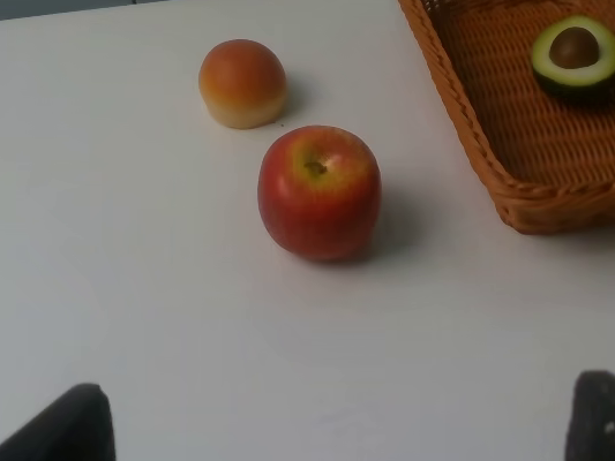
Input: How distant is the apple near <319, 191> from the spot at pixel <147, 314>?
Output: 13.6 cm.
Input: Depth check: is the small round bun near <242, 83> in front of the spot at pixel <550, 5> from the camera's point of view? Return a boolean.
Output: True
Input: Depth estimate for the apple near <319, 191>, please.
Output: 42.3 cm.
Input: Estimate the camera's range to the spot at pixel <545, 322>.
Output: 44.4 cm.
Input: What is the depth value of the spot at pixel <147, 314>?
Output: 44.9 cm.
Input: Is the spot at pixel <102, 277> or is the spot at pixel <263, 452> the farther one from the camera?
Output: The spot at pixel <102, 277>.
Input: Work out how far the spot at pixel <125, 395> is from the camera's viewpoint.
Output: 41.4 cm.
